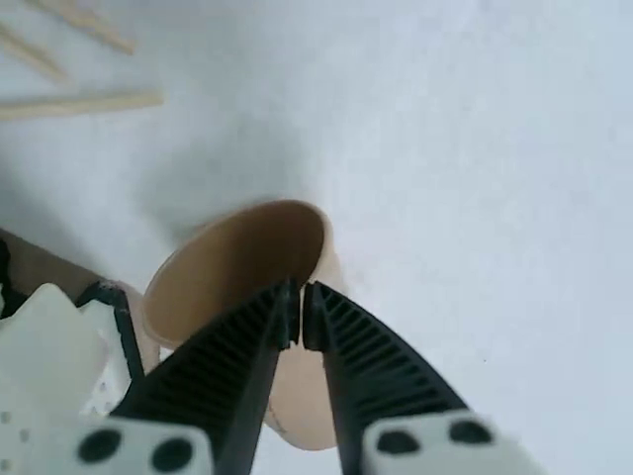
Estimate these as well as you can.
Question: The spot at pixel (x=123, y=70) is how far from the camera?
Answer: About 16.6 cm.

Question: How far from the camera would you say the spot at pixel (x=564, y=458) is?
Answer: Looks like 26.5 cm.

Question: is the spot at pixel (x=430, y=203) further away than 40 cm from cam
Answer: No

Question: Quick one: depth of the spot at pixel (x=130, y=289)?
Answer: Estimated at 20.3 cm.

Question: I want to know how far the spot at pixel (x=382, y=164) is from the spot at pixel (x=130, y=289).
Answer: I get 12.6 cm.

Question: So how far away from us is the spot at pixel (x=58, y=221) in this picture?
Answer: About 18.9 cm from the camera.

